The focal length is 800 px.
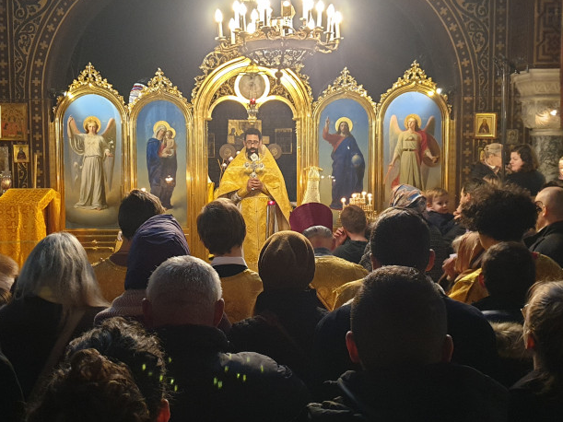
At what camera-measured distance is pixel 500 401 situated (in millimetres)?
1848

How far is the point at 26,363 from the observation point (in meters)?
2.77

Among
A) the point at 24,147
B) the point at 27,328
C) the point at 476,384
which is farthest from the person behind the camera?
the point at 24,147

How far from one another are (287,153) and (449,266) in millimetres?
8048

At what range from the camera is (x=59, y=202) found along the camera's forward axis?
10.5 meters

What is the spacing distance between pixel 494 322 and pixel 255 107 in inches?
357

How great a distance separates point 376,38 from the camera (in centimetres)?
1222

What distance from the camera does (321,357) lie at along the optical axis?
2568 millimetres

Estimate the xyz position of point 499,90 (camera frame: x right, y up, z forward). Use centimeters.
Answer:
(299, 165, 1116)

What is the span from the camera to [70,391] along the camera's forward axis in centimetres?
161

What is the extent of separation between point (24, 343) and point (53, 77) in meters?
8.91

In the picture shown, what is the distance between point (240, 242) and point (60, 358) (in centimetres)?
117

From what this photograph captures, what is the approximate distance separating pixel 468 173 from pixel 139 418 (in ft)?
32.9

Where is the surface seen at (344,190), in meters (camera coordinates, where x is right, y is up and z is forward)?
(0.91, 0.30, 11.72)

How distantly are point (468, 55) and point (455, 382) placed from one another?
32.7 ft

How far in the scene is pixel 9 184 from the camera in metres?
10.5

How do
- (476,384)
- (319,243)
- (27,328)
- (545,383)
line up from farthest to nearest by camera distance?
1. (319,243)
2. (27,328)
3. (545,383)
4. (476,384)

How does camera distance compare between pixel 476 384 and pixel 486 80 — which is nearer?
pixel 476 384

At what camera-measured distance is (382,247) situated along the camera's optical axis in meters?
3.01

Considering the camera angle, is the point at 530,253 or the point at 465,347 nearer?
the point at 465,347

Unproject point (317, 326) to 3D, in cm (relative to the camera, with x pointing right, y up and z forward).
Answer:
(12, -37, 261)

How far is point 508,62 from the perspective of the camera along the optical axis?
960 cm
